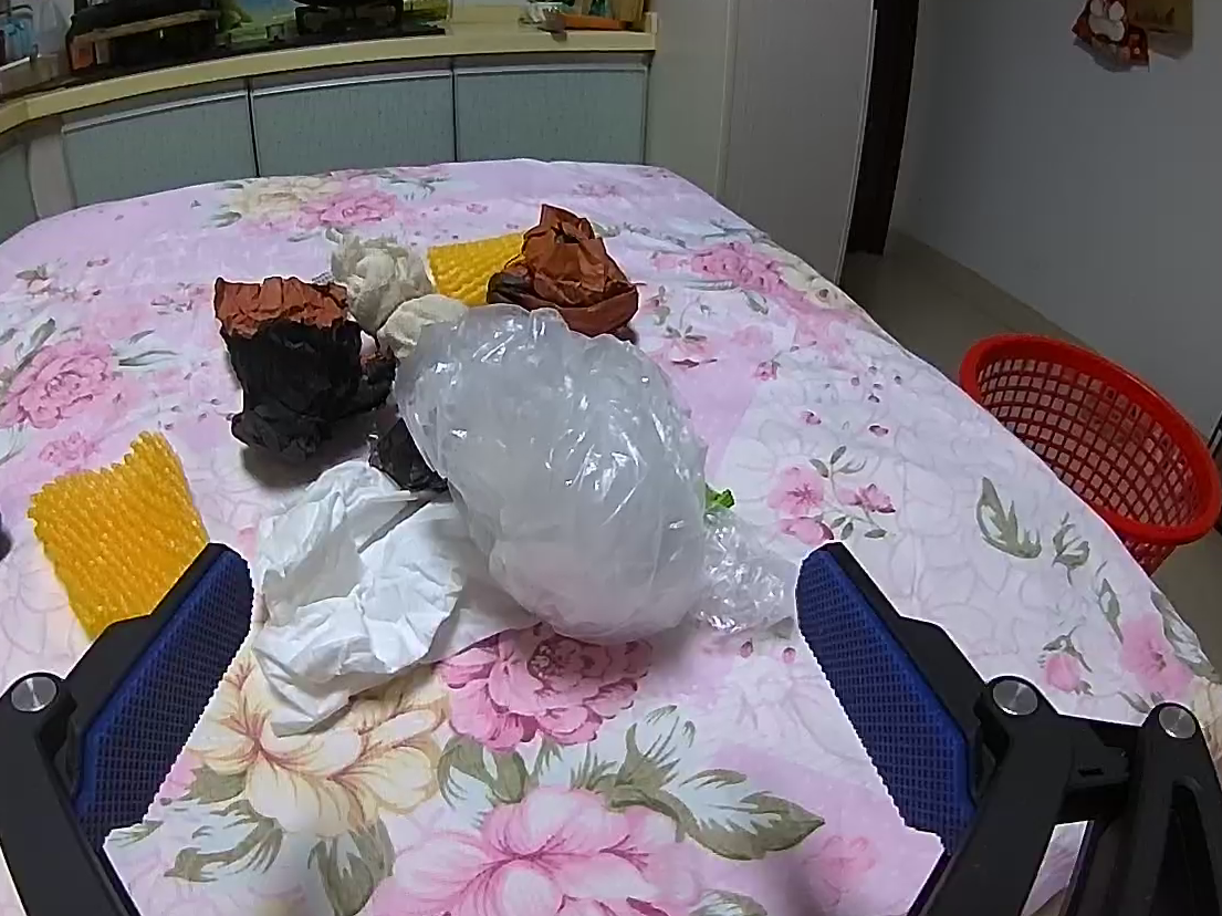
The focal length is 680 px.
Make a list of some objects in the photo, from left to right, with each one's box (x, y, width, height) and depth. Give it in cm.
yellow foam net: [28, 431, 180, 207]; 19.7 cm
brown crumpled paper: [215, 277, 133, 59]; 23.1 cm
black crumpled paper: [215, 278, 181, 183]; 23.9 cm
white crumpled tissue: [251, 460, 285, 275]; 19.2 cm
white crumpled tissue: [331, 233, 103, 102]; 29.7 cm
black crumpled paper: [369, 417, 79, 76]; 23.0 cm
white crumpled tissue: [377, 293, 91, 68]; 29.1 cm
clear plastic bag: [396, 306, 394, 335]; 15.7 cm
yellow foam net: [427, 232, 96, 74]; 37.2 cm
brown crumpled paper: [488, 205, 150, 130]; 31.9 cm

